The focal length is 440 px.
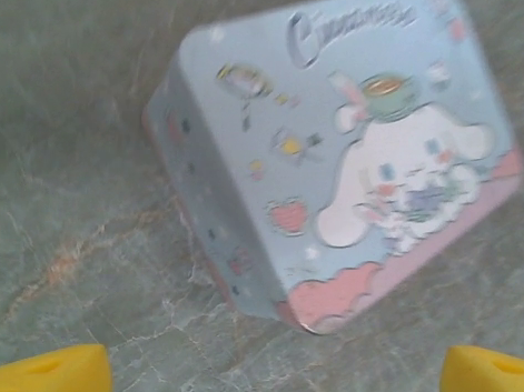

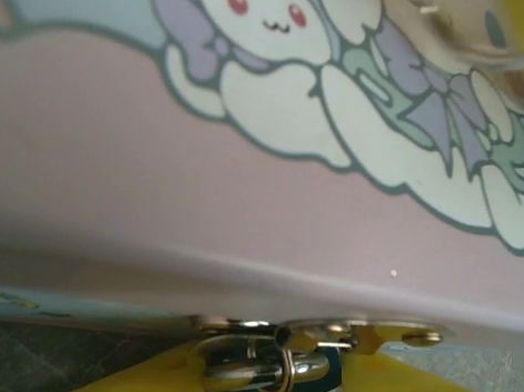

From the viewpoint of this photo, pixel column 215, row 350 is 8 centimetres away.
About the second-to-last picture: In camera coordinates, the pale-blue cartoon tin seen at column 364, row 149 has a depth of 19 centimetres.
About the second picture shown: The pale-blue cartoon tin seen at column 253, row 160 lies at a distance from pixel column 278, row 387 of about 5 centimetres.
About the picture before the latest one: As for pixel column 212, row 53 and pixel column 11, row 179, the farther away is pixel column 11, row 179.
